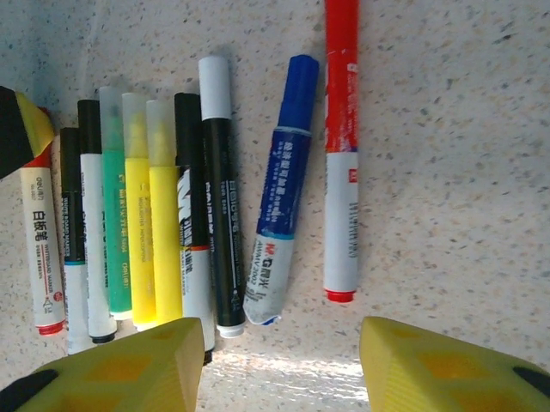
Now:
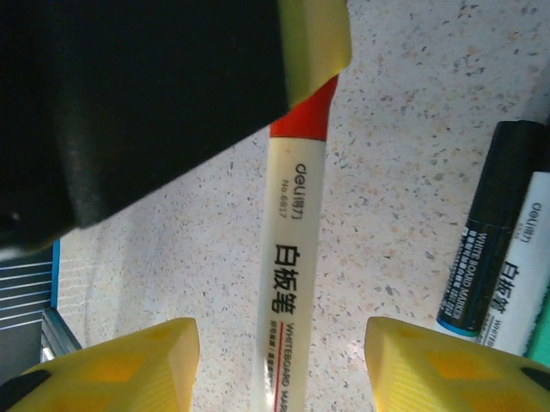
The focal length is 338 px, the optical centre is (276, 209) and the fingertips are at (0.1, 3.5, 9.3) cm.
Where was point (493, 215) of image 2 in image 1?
[68, 184]
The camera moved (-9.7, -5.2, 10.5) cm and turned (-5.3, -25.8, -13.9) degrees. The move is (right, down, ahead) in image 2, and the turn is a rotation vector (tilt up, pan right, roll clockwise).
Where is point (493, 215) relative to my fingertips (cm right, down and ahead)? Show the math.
Same point in image 1: (68, 184)
Lens distortion: small
Corrected for the turn = (68, 184) rotated by (5.3, 25.8, 13.9) degrees = (252, 132)
Disparity in x = 252 − 493 = -241 px
Pixels from centre = 252 − 276 = -24 px
Depth = (focal length × move right − pixels from centre × move ahead) / disparity = (338 × (-9.7) − (-24) × 10.5) / (-241) = (-3278.6 − (-252)) / (-241) = -3026.6 / (-241) = 12.6 cm
Right of the camera = (x − centre x) × depth / focal length = (493 − 276) × 12.6 / 338 = 8.1 cm
Down from the camera = (y − centre y) × depth / focal length = (215 − 209) × 12.6 / 338 = 0.2 cm
Offset = (right, down, depth) − fingertips = (8.1, 0.2, 12.6) − (0.1, 3.5, 9.3) = (8.0, -3.3, 3.3) cm
If I closed now, would that point be between the fingertips? no
